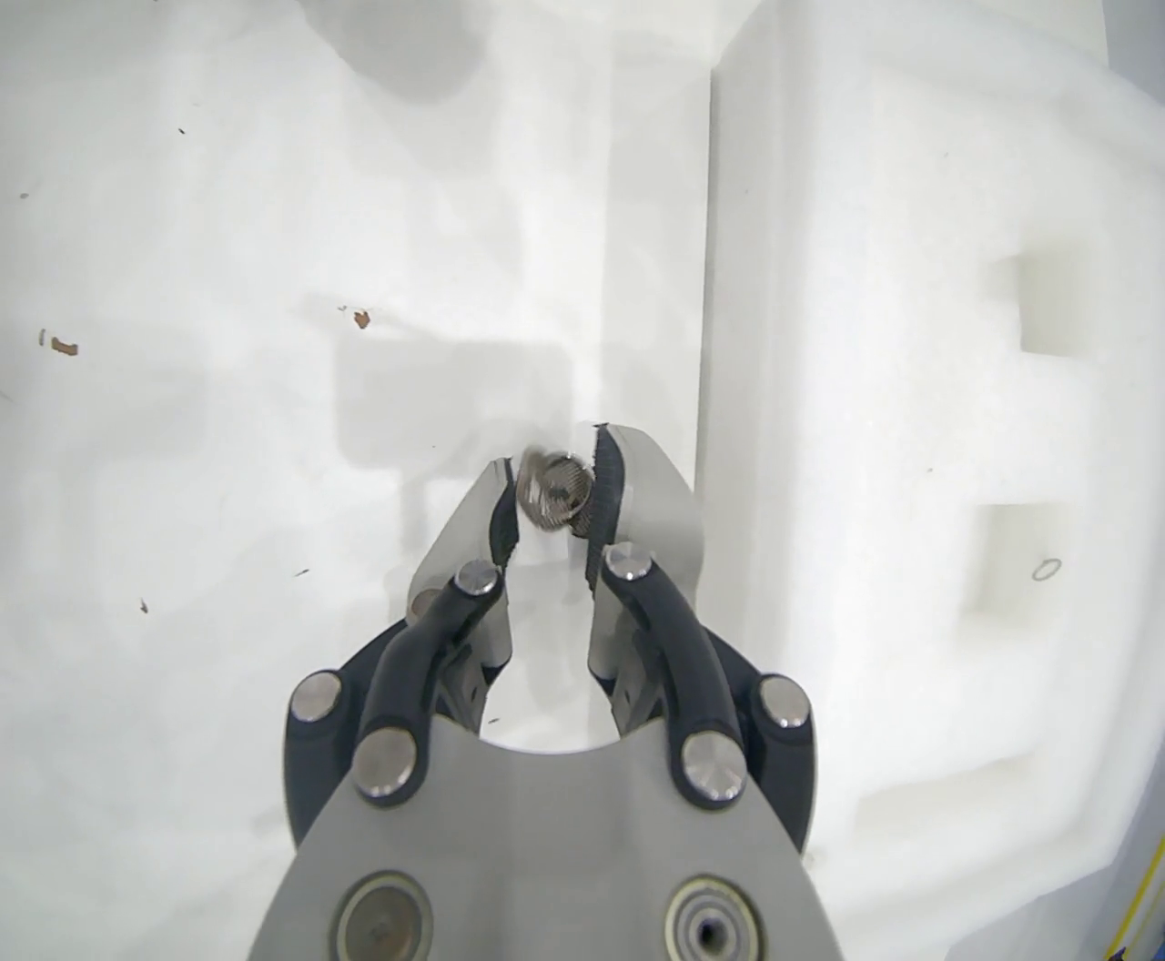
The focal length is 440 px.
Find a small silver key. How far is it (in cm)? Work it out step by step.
Position in the image: (552, 491)
Opposite edges: (547, 532), (559, 452)
Apparent size = sqrt((559 - 547)**2 + (532 - 452)**2) = 81 px
Real size ~ 2.5 cm
Depth = focal length * real size / apparent size = 440 * 2.5 / 81 = 13.6 cm
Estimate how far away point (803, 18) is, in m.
0.093
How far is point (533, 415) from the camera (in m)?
0.134
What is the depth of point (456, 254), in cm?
12.5
